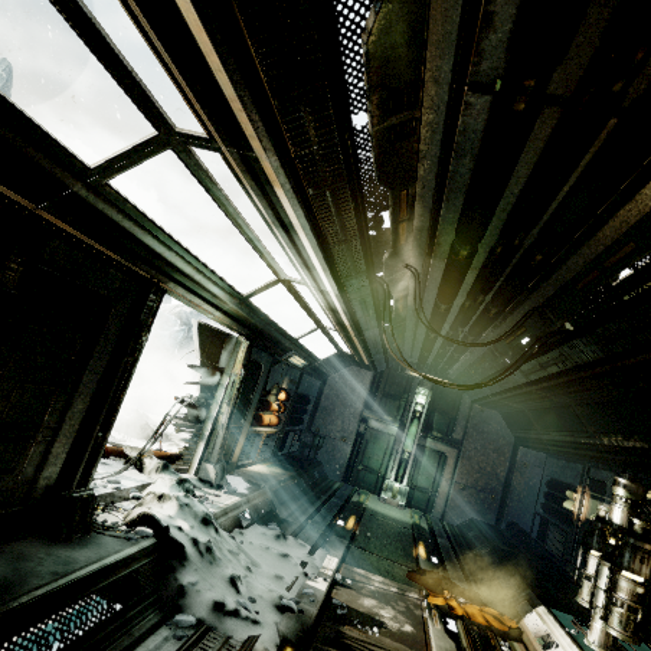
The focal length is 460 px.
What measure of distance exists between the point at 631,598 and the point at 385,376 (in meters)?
11.1

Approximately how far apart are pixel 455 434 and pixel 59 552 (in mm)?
13890

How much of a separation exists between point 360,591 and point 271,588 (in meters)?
1.78

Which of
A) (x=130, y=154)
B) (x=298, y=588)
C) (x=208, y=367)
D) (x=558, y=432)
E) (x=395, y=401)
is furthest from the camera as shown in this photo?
(x=395, y=401)

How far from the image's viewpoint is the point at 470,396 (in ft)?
52.4

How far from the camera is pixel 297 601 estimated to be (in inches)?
234

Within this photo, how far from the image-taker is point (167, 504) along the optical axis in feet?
20.2

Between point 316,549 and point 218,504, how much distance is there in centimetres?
207

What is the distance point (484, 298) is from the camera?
7539mm

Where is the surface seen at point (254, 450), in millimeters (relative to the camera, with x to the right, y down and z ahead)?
(-1759, 3064, 11611)

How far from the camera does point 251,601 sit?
551 cm

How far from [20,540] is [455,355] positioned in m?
10.2

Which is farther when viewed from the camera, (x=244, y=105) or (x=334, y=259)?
(x=334, y=259)

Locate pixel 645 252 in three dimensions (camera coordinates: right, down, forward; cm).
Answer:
(273, -62, 386)

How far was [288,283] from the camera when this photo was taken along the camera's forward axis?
720cm

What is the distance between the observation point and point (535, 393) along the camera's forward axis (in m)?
9.83

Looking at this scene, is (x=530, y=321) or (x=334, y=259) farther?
(x=530, y=321)

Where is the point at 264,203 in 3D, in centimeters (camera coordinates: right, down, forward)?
(-57, -114, 426)

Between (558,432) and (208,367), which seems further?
(558,432)

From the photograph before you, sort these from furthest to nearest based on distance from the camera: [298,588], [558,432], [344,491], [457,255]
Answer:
1. [344,491]
2. [558,432]
3. [298,588]
4. [457,255]

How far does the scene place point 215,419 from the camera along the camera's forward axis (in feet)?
28.6

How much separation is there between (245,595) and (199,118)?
518 centimetres

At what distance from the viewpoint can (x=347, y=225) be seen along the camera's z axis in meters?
4.68
